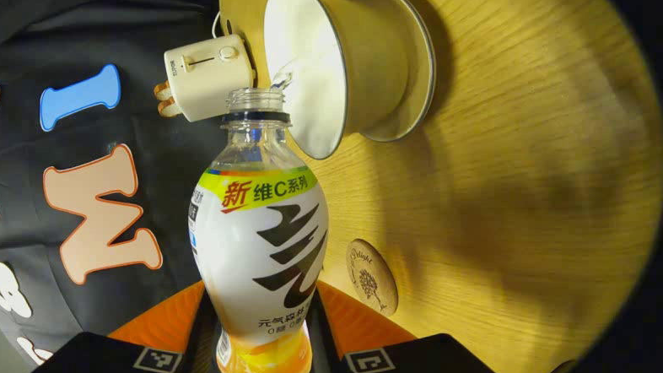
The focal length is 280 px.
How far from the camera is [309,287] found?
4.03 inches

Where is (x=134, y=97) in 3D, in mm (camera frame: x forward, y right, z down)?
(596, -564, -301)

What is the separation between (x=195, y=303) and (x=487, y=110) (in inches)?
6.33

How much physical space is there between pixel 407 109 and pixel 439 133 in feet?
0.08

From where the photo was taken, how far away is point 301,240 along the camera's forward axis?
9.2 cm

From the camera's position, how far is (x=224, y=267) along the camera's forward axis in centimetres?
8.6

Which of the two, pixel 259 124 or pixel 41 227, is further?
pixel 41 227

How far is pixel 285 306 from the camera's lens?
0.315 ft

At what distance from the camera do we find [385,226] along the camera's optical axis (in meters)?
0.22

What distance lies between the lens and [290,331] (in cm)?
10.5

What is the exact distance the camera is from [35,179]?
437 millimetres

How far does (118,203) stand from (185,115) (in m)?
0.35

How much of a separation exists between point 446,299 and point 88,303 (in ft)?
2.81

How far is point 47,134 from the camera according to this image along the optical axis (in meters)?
0.47

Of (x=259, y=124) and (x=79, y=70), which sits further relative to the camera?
(x=79, y=70)

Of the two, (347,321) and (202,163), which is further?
(202,163)

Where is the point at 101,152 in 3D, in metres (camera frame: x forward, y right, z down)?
(0.538, -0.622, -0.102)
